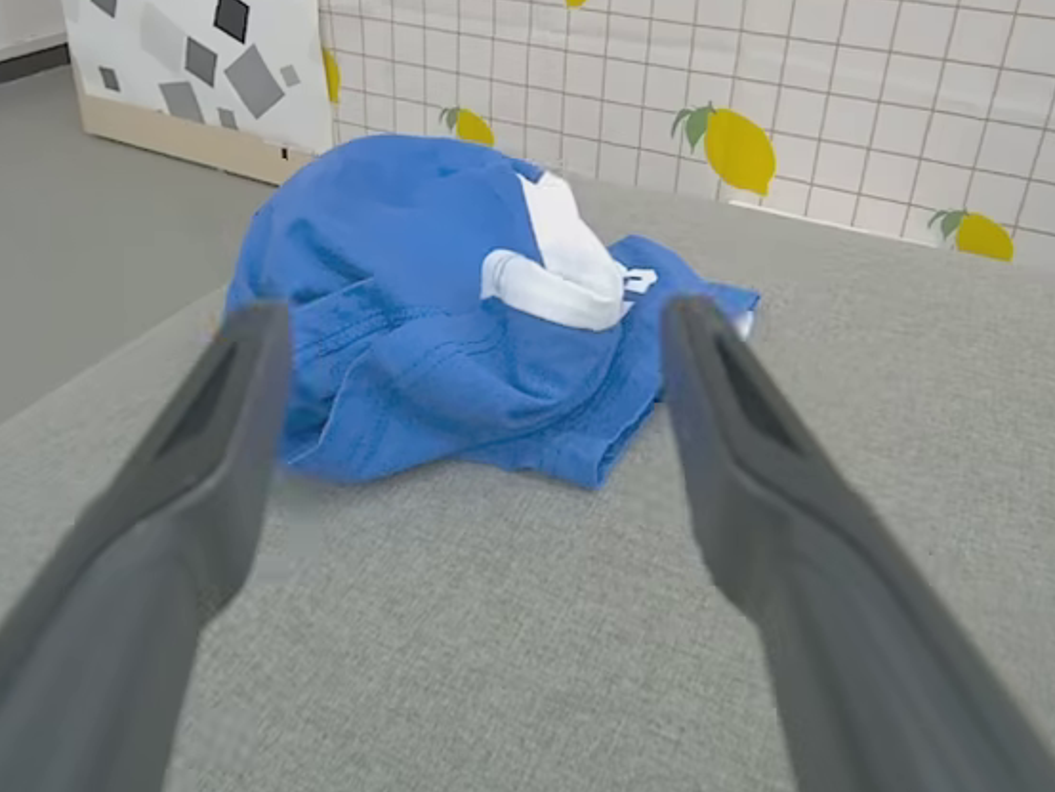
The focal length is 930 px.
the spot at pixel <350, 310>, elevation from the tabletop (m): 0.053
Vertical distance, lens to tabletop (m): 0.236
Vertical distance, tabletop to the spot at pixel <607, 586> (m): 0.000
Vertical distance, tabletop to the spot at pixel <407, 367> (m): 0.044
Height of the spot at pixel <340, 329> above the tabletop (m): 0.051
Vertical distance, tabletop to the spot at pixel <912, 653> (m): 0.178
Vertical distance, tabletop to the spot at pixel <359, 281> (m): 0.056
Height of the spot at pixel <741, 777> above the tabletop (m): 0.000
